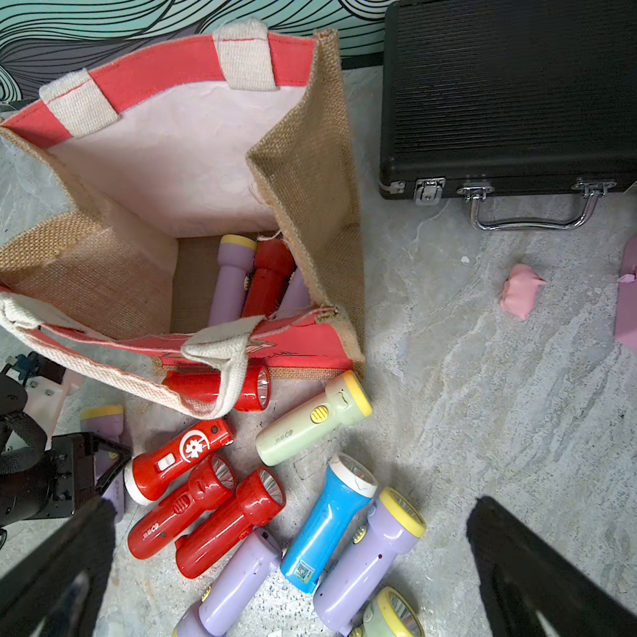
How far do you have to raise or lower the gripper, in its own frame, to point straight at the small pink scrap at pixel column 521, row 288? Down: 1.8 inches
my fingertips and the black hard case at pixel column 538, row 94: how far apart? About 17.2 inches
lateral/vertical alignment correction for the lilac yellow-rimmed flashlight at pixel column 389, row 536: Right: 3.6 inches; down: 8.4 inches
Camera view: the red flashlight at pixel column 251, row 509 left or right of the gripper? Left
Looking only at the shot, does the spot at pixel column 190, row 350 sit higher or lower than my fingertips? Higher
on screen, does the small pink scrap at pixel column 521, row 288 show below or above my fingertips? Above
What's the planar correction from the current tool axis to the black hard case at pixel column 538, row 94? Right: 9.8 inches; up: 4.4 inches
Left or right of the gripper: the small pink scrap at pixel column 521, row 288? Right
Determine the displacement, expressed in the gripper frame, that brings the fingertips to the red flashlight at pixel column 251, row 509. Left: 1.2 inches; down: 8.9 inches; forward: 6.7 inches
